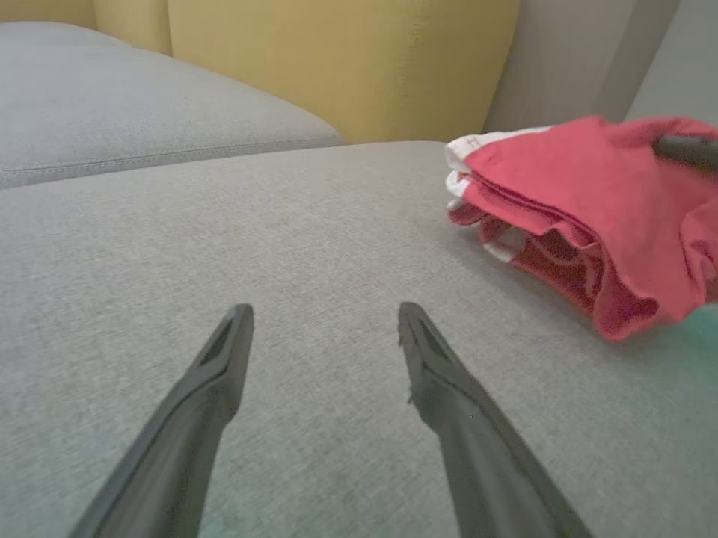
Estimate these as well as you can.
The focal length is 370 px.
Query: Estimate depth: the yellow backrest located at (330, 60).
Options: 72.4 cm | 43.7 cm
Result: 72.4 cm
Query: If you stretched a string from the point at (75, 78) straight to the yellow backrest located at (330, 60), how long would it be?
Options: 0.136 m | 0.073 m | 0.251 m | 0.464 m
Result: 0.464 m
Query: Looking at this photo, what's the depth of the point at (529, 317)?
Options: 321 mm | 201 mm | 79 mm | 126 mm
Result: 201 mm
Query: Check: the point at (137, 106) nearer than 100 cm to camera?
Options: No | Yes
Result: Yes
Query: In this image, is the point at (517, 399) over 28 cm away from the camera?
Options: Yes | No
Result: No
